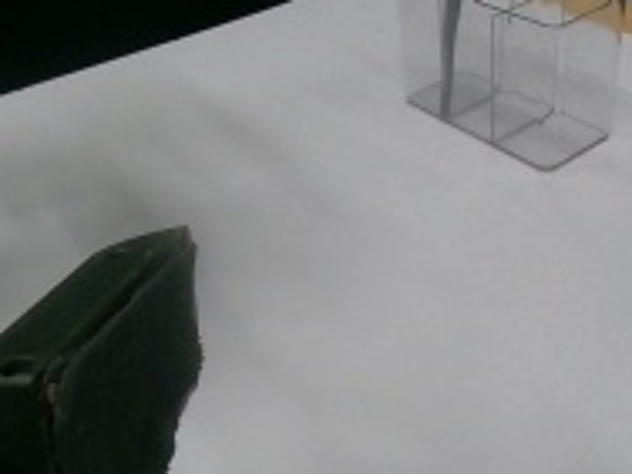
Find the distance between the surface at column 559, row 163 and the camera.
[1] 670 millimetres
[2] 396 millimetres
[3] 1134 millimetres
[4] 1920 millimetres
[2]
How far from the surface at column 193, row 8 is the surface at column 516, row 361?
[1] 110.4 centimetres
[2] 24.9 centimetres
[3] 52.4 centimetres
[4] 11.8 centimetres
[1]
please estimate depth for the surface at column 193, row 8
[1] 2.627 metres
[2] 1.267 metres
[2]
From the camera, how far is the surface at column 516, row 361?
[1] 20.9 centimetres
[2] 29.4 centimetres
[2]
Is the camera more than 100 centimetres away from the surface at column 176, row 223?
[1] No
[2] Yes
[1]
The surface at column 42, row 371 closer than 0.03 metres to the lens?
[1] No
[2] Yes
[1]
